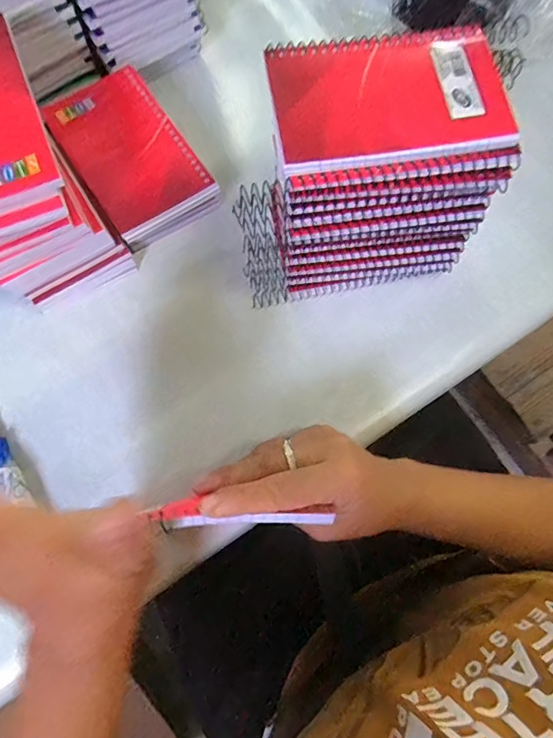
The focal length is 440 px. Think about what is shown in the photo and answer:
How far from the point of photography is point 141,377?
1.101 ft

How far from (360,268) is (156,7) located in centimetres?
25.9

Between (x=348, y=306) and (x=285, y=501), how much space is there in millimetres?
174

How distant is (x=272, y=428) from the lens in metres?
0.33

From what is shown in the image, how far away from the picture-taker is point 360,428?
325 mm

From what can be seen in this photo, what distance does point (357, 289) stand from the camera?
35.5 centimetres

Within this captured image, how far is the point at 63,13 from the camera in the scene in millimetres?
317

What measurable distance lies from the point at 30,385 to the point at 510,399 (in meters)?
0.96

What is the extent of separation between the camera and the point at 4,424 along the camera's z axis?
32.5 centimetres

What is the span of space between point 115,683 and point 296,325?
248 millimetres

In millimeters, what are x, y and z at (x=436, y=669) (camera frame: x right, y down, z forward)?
(88, 165, 242)

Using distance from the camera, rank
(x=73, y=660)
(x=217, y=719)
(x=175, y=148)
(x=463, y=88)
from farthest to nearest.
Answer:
(x=217, y=719), (x=175, y=148), (x=463, y=88), (x=73, y=660)

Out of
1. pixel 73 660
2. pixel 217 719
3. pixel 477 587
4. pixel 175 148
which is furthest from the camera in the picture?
pixel 217 719

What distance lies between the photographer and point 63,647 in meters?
0.20

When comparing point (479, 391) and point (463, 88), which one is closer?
point (463, 88)

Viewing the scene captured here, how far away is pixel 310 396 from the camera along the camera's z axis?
332 mm

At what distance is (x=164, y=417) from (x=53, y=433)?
83 mm

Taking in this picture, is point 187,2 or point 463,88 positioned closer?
point 463,88

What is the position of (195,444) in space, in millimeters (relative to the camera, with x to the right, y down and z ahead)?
(-59, 55, 321)

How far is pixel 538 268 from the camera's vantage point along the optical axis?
1.159 ft

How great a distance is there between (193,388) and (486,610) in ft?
0.79

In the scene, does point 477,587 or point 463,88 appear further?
point 477,587

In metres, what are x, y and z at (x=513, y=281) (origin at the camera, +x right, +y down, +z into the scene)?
(0.190, -0.070, 0.354)
